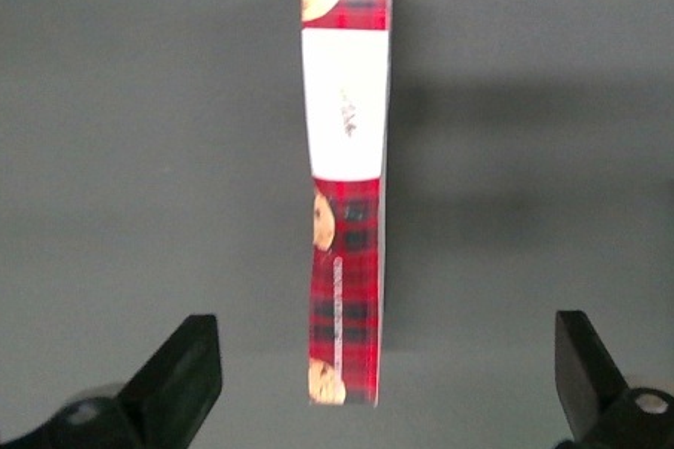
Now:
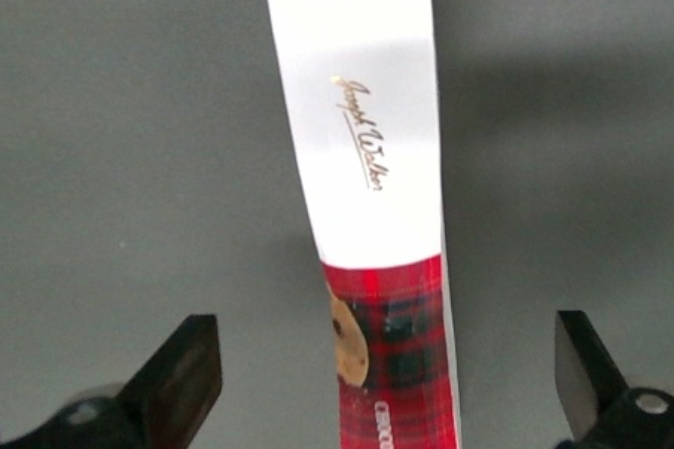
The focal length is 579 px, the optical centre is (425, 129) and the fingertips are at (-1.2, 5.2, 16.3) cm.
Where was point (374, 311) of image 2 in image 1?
[340, 205]
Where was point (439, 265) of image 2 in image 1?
[378, 183]
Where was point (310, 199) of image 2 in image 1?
[310, 141]
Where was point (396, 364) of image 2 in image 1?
[348, 237]
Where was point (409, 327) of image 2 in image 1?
[358, 216]
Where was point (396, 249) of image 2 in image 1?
[355, 170]
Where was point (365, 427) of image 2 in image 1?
[326, 275]
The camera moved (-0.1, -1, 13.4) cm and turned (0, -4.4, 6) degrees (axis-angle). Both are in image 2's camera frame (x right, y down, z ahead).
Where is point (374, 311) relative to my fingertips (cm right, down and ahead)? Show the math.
Same point in image 1: (340, 205)
Lens distortion: small
Corrected for the turn = (340, 205) rotated by (0, 4.4, -6) degrees = (393, 211)
Disparity in y = 211 - 311 = -100 px
Pixels from centre = 211 - 129 = 82 px
Depth = (focal length * move down - pixels from centre * move ahead) / disparity = (579 * (-1) - 82 * 13.4) / (-100) = (-579 - 1098.8) / (-100) = -1677.8 / (-100) = 16.8 cm
Right of the camera = (x - centre x) * depth / focal length = (374 - 425) * 16.8 / 579 = -1.5 cm
Down from the camera = (y - centre y) * depth / focal length = (311 - 129) * 16.8 / 579 = 5.3 cm
Offset = (right, down, depth) - fingertips = (-1.5, 5.3, 16.8) - (-1.2, 5.2, 16.3) = (-0.3, 0.1, 0.5) cm
If I closed now, would that point be between the fingertips? yes
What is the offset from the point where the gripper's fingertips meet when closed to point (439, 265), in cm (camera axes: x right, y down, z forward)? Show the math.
Same point in image 1: (378, 183)
Lens distortion: small
Corrected for the turn = (378, 183) rotated by (0, 4.4, -6) degrees = (428, 185)
Disparity in y = 185 - 265 = -80 px
Pixels from centre = 185 - 129 = 56 px
Depth = (focal length * move down - pixels from centre * move ahead) / disparity = (579 * (-1) - 56 * 13.4) / (-80) = (-579 - 750.4) / (-80) = -1329.4 / (-80) = 16.6 cm
Right of the camera = (x - centre x) * depth / focal length = (439 - 425) * 16.6 / 579 = 0.4 cm
Down from the camera = (y - centre y) * depth / focal length = (265 - 129) * 16.6 / 579 = 3.9 cm
Offset = (right, down, depth) - fingertips = (0.4, 3.9, 16.6) - (-1.2, 5.2, 16.3) = (1.6, -1.3, 0.3) cm
If I closed now, would that point be between the fingertips? maybe
